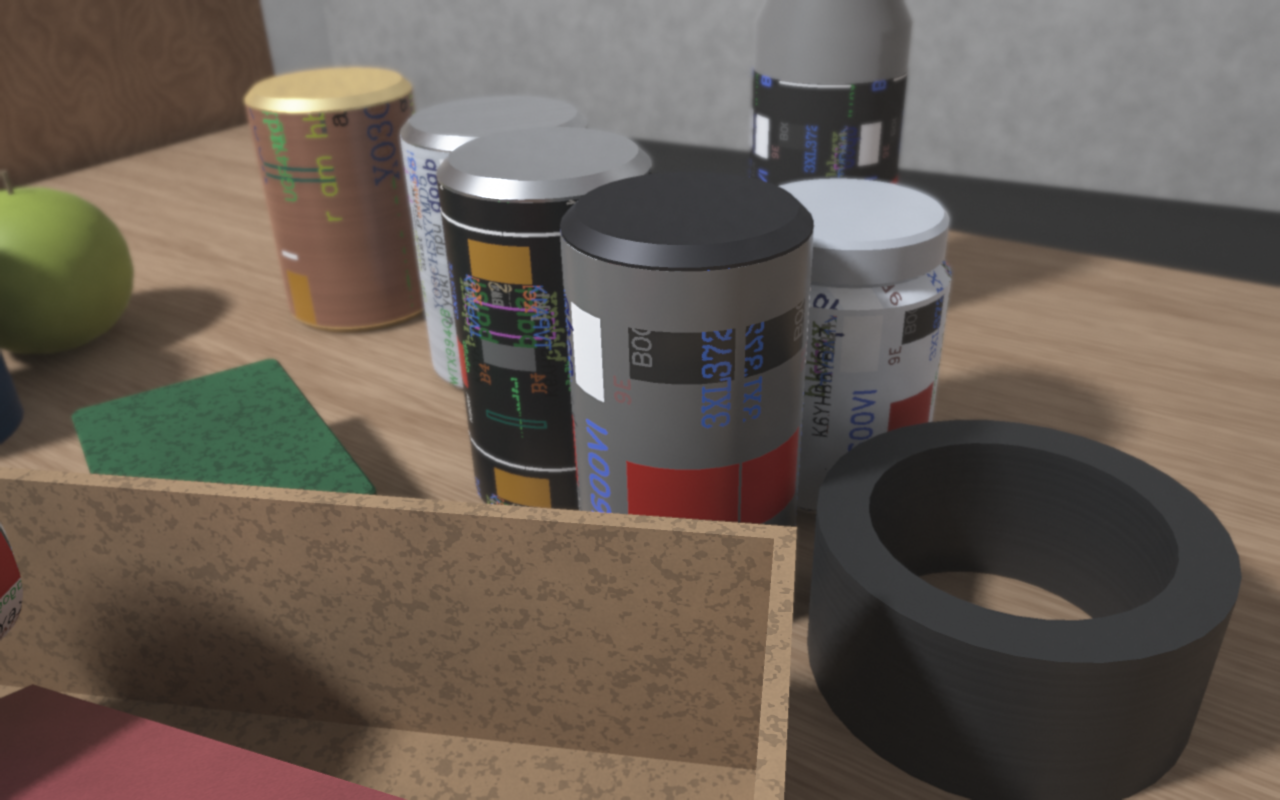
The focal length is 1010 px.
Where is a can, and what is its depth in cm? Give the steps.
Position in the image: (339, 194)
Endpoints: (325, 68), (360, 331)
Size in pixels = √((360 − 325)² + (331 − 68)²) = 265 px
Physical size ≈ 12.3 cm
Depth = focal length × physical size ÷ size in pixels = 1010 × 12.3 ÷ 265 = 46.9 cm
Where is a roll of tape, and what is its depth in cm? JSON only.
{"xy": [1001, 671], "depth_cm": 22.5}
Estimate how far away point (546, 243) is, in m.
0.289
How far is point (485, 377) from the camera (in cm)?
31.9
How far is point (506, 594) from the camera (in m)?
0.237
